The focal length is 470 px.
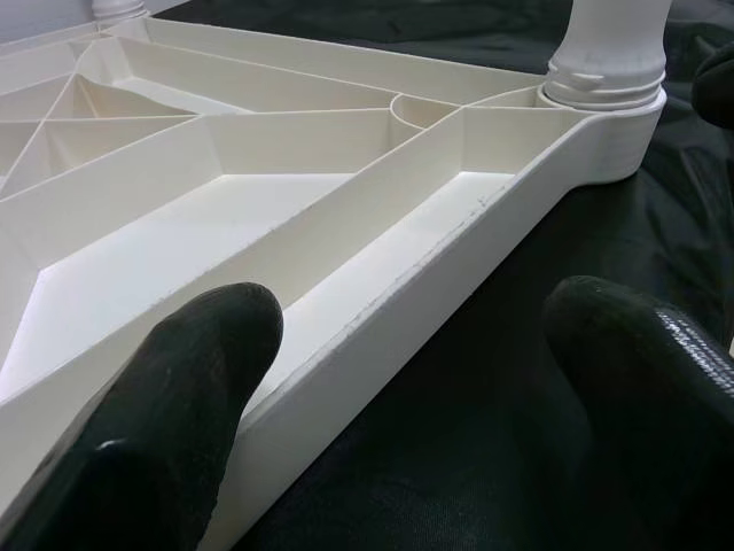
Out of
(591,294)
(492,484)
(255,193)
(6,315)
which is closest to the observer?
(591,294)

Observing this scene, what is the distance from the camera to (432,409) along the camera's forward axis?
5.20 inches

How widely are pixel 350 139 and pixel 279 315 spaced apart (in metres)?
0.152

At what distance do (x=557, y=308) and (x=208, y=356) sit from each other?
0.067 m

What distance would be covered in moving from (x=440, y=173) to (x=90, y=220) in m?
0.159

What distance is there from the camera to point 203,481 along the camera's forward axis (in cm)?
6.8

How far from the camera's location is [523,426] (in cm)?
12.5

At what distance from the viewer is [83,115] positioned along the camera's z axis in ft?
0.967

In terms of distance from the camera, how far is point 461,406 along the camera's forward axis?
0.132 m

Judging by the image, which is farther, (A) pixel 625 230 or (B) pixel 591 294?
(A) pixel 625 230

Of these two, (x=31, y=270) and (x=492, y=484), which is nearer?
(x=492, y=484)

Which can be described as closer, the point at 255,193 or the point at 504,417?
the point at 504,417

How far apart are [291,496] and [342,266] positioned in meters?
0.088

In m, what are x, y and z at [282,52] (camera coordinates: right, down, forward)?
(-0.066, -0.161, 0.339)

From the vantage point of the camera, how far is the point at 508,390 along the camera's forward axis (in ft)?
0.439

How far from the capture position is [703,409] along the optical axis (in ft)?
0.197

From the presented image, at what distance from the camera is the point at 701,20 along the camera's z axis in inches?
16.18

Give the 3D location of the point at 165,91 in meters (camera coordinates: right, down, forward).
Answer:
(-0.166, -0.145, 0.372)

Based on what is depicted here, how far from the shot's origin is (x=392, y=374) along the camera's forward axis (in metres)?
0.142

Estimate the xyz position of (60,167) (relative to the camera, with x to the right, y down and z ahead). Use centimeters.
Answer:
(-16.9, -5.7, 25.1)

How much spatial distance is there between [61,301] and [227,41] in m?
0.280

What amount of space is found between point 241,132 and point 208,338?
0.187 m

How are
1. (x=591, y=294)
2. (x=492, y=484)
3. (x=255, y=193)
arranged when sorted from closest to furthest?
(x=591, y=294) → (x=492, y=484) → (x=255, y=193)
